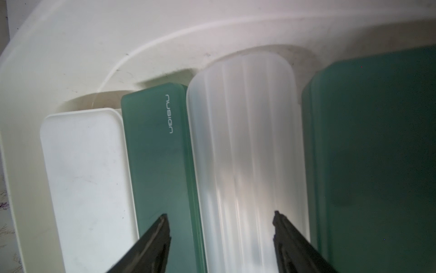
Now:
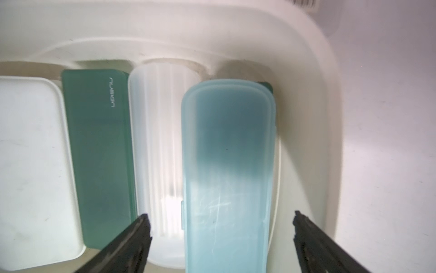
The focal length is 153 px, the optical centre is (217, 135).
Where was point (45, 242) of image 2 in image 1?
[65, 264]
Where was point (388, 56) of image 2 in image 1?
out of view
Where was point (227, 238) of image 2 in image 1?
out of view
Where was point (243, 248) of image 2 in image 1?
out of view
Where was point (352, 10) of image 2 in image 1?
out of view
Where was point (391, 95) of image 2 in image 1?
out of view
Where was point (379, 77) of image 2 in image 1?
out of view
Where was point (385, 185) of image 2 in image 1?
out of view
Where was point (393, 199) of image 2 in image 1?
out of view
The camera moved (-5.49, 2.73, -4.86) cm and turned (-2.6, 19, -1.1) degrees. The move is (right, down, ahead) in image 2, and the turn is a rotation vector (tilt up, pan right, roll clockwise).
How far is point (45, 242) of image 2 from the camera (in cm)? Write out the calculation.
Match in image 1: (65, 264)
Lens distortion: small, but non-square pixels can throw off triangulation
Depth by eye ≈ 17.6 cm
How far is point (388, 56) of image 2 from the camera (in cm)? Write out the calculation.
Match in image 1: out of view, so can't triangulate
Depth by eye ≈ 14.4 cm
